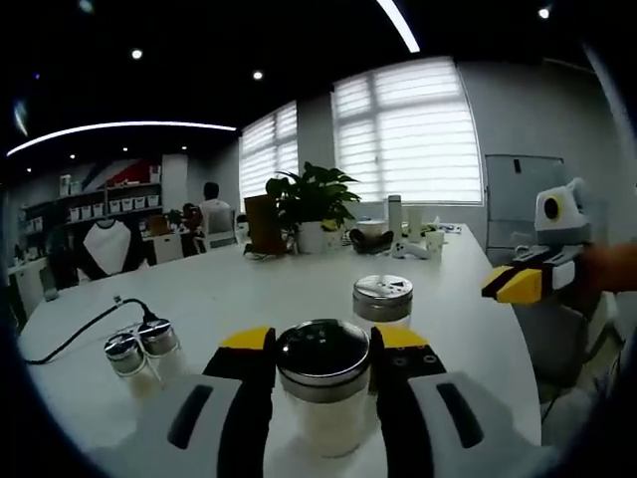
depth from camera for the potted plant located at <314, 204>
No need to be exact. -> About 80 centimeters.
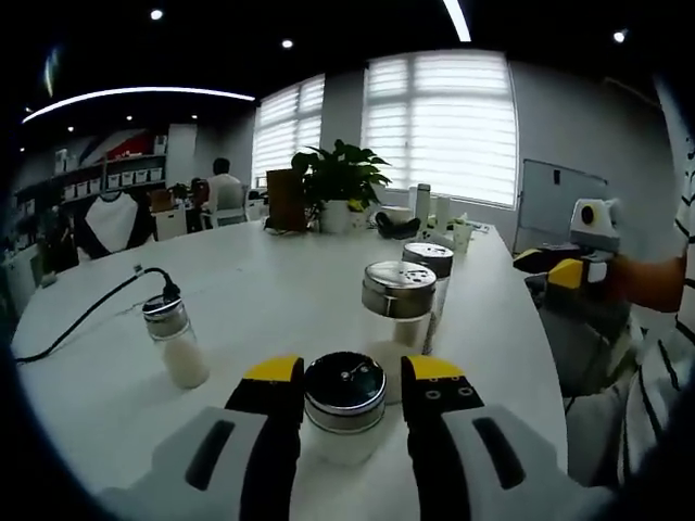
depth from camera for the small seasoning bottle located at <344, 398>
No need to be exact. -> About 9 centimeters.
